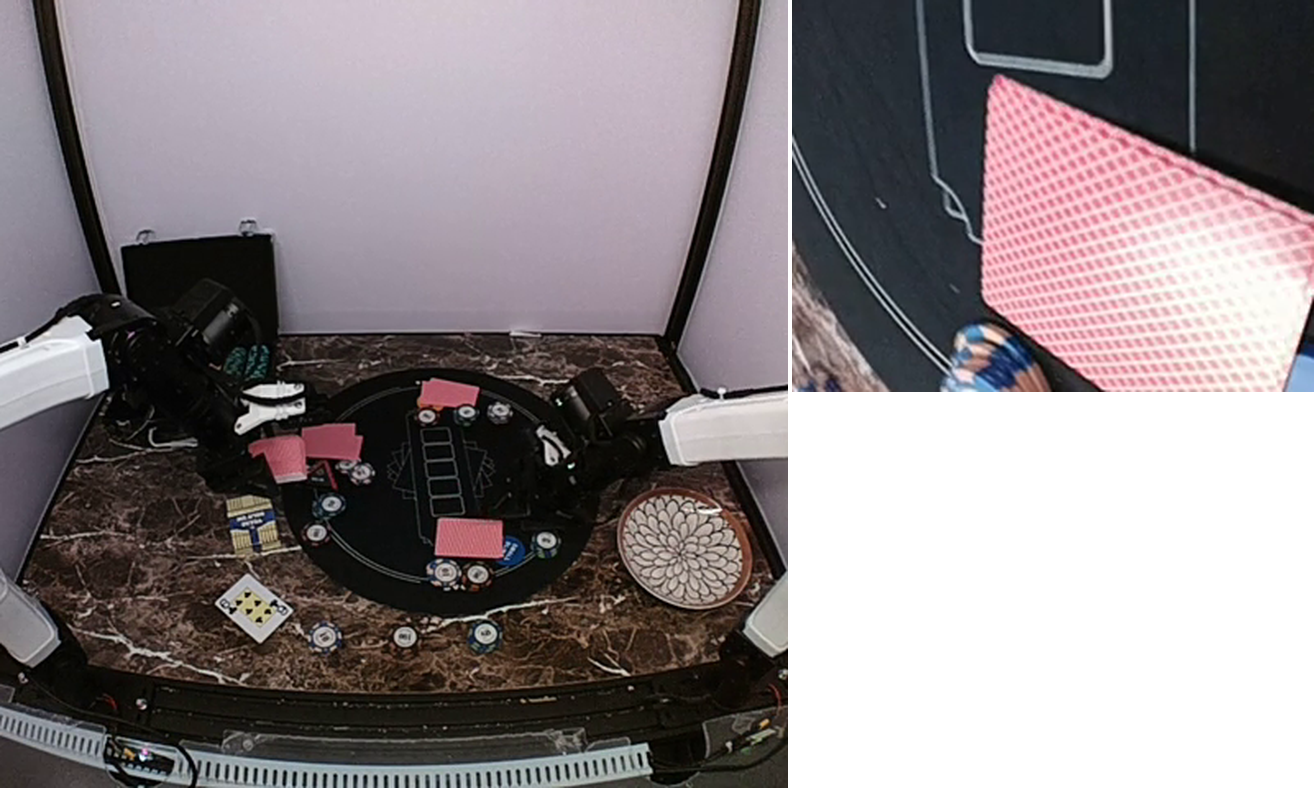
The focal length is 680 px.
The point at (1148,24) or the point at (1077,246): which one is nearer the camera?
A. the point at (1077,246)
B. the point at (1148,24)
Answer:
B
Can you tell how far the card located at (1153,268) is from the camera?
A. 139mm
B. 252mm
Answer:
A
how far the card located at (1153,268) from the point at (1148,24)
A. 27mm
B. 50mm
Answer:
B
distance from camera to the point at (1249,361)?
A. 505mm
B. 125mm
C. 1015mm
D. 252mm
Answer:
B
Find out if the point at (1057,129) is farther than 200mm from the camera
A. No
B. Yes
Answer:
A
Please tell me the depth of the point at (1012,74) as seen from the camera.
A. 282mm
B. 924mm
C. 156mm
D. 510mm
Answer:
C
I want to know how far the point at (1020,230) is from the camera.
A. 168mm
B. 42mm
C. 21mm
D. 84mm
Answer:
A
